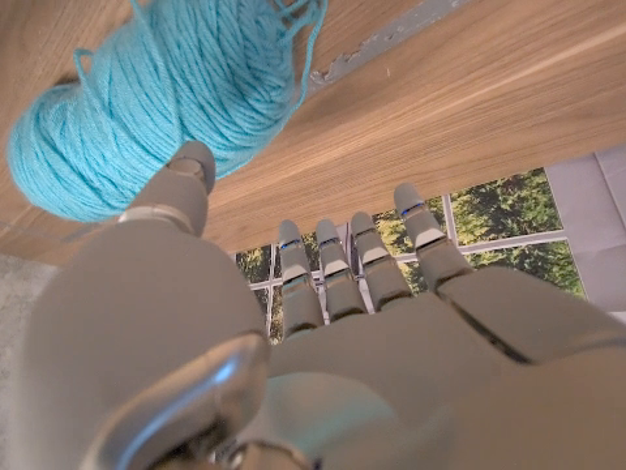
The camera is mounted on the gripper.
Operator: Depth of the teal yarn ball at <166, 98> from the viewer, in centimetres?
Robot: I'd estimate 16.5cm.
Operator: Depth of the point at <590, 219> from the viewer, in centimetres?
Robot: I'd estimate 35.3cm.
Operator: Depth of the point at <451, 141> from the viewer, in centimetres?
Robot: I'd estimate 34.3cm.
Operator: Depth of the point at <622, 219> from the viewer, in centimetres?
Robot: I'd estimate 33.8cm.
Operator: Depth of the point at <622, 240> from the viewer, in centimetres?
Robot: I'd estimate 33.2cm.
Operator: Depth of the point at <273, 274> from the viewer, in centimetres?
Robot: I'd estimate 58.2cm.
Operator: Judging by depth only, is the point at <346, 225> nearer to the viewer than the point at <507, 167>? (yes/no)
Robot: No
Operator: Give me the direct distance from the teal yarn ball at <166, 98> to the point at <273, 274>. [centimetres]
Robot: 44.2cm or so.
